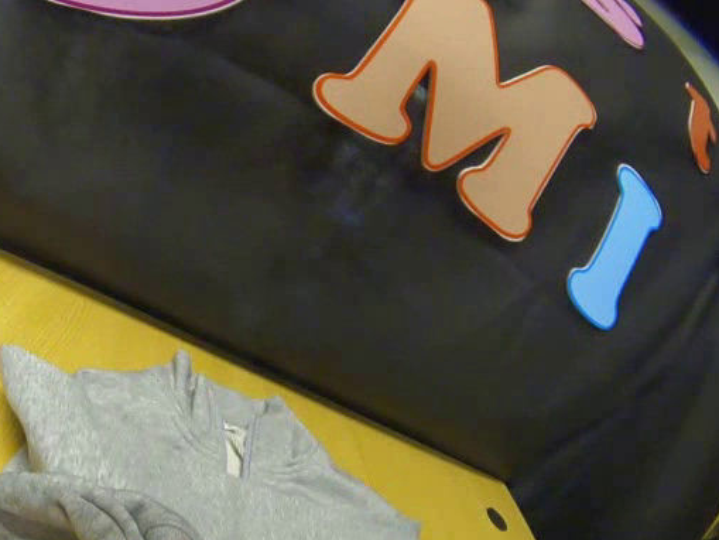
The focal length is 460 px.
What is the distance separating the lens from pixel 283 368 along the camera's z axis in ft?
1.661

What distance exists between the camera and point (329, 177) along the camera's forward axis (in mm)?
445

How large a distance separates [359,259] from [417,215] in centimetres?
8.4

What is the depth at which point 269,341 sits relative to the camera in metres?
0.490

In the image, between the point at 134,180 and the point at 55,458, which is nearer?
the point at 55,458

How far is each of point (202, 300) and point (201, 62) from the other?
27.7 centimetres

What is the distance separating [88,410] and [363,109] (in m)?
0.387

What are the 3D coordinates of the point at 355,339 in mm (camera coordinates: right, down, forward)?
(-4, 89, 518)

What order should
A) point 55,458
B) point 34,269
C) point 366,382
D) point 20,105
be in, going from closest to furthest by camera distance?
1. point 55,458
2. point 20,105
3. point 34,269
4. point 366,382

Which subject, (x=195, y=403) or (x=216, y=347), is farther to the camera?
(x=216, y=347)

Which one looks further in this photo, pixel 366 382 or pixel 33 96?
pixel 366 382

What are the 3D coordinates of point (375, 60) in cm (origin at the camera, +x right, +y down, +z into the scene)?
(4.0, -23.5, 41.2)

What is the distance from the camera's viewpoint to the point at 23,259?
0.399m

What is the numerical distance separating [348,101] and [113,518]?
1.395 feet

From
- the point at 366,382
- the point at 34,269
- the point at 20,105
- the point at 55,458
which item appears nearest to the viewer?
the point at 55,458

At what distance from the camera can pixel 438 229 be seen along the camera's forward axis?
0.498m

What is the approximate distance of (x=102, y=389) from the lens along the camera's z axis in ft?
0.891

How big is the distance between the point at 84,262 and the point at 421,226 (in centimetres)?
35.8

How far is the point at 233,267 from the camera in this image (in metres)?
0.449

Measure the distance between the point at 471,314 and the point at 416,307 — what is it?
3.11 inches

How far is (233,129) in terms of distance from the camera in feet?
1.318

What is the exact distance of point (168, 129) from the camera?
384 mm

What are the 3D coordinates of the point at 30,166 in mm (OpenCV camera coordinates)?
(-300, -137, 351)
